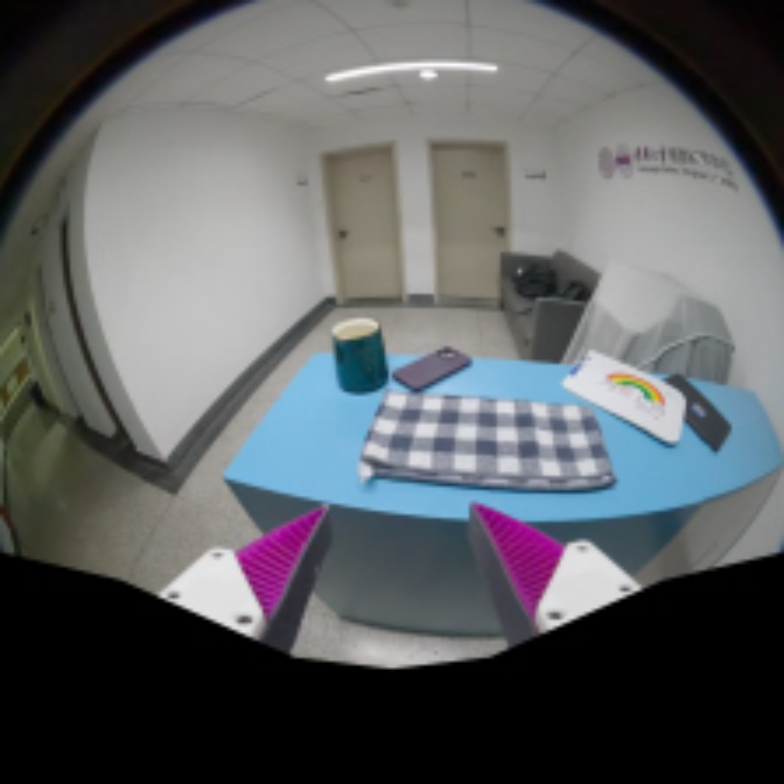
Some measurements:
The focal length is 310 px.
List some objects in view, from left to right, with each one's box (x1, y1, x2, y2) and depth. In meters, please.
beige door: [326, 147, 402, 301]; 3.219 m
dark green mug: [332, 318, 388, 392]; 0.537 m
checkered cloth: [360, 392, 616, 490]; 0.452 m
purple smartphone: [392, 346, 472, 392]; 0.628 m
beige door: [430, 144, 508, 301]; 2.943 m
gray sofa: [500, 252, 598, 364]; 1.752 m
black bag: [514, 266, 560, 301]; 2.490 m
white rainbow board: [564, 350, 686, 444]; 0.467 m

